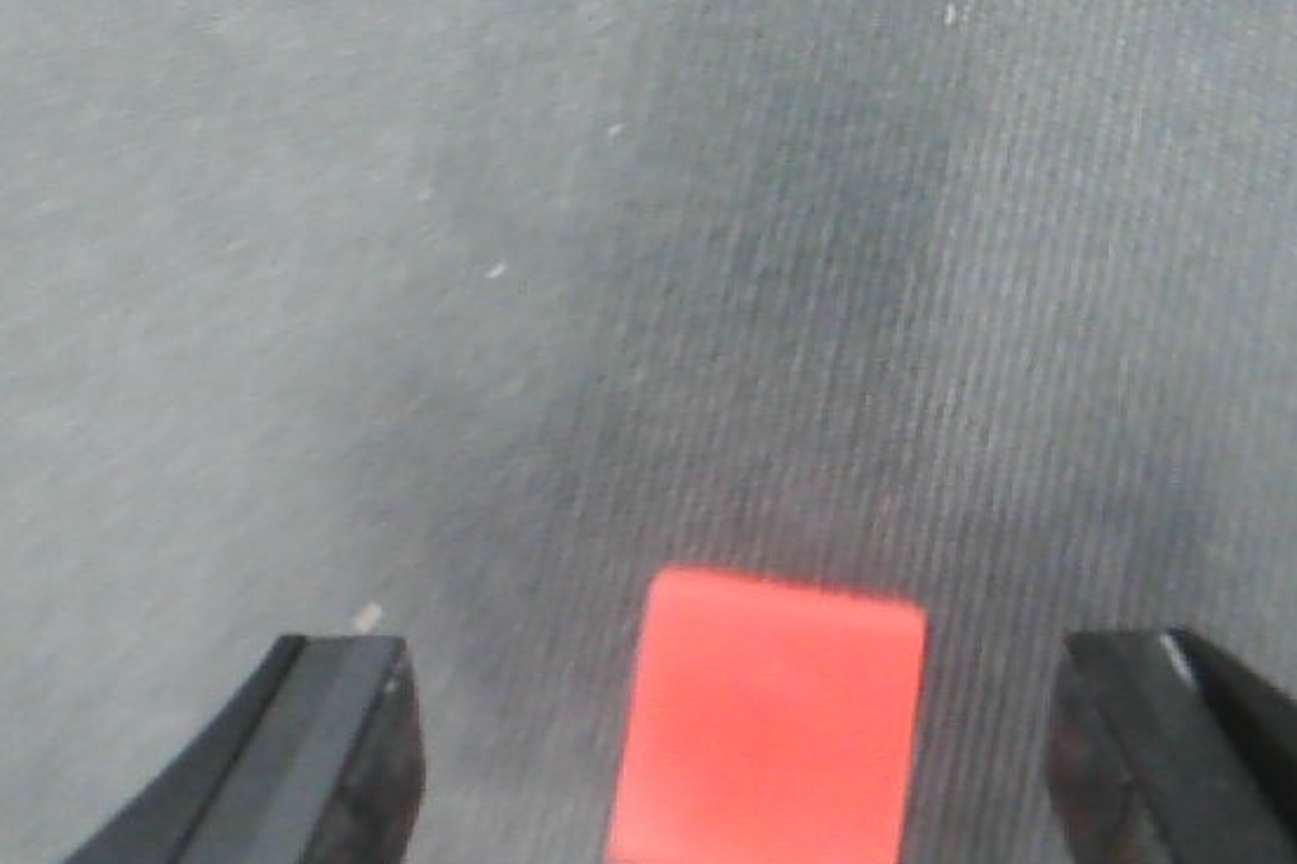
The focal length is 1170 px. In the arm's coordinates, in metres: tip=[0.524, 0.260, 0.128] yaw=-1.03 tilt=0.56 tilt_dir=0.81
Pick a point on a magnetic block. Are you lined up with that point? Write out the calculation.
Magnetic block: at (775, 693)
Going straight down, the gripper lands at: (746, 666)
Error right in the picture ≈ 0.004 m
Error up in the picture ≈ -0.003 m
Picture right, in the arm's axes = (cos(yaw), sin(yaw)) = (cos(-1.03), sin(-1.03)) = (0.515, -0.857)
Picture up, in the arm's axes = (-sin(yaw), cos(yaw)) = (0.857, 0.515)
Move = error right * picture right + error up * picture up = 0.004 * (0.515, -0.857) + (-0.003) * (0.857, 0.515) = (-0.001, -0.005) m
New position = tip + move = (0.524, 0.260) + (-0.001, -0.005) = (0.523, 0.255) m
Length of the move = sqrt((-0.001)^2 + (-0.005)^2) = 0.005 m
Lined up (within 0.02 m)? 0.005 < 0.02, so yes
